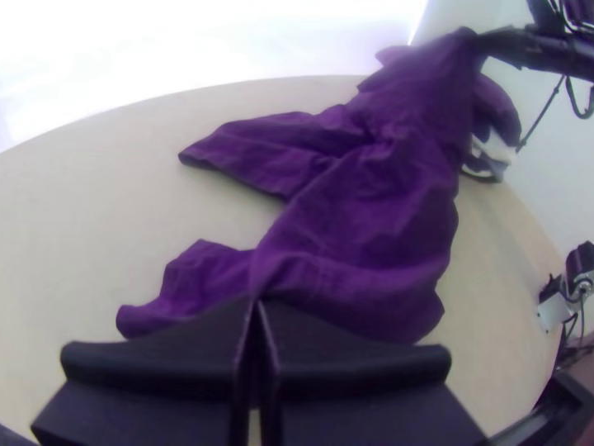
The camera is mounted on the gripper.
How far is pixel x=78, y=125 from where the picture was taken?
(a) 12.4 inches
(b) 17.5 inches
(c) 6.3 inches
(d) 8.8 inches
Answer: (a) 12.4 inches
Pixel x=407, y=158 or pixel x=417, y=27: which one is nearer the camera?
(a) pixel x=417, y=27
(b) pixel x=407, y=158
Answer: (b) pixel x=407, y=158
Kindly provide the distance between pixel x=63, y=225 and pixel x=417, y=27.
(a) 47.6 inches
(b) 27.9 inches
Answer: (a) 47.6 inches
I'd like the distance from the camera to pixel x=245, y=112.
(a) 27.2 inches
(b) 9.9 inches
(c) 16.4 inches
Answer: (c) 16.4 inches
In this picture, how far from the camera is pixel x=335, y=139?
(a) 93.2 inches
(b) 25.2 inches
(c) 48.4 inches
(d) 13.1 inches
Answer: (d) 13.1 inches
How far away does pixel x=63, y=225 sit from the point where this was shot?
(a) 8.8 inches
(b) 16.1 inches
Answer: (a) 8.8 inches
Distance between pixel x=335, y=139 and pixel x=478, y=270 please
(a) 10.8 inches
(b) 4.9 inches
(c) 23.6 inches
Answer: (a) 10.8 inches
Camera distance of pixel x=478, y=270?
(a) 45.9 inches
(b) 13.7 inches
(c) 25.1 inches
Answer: (b) 13.7 inches
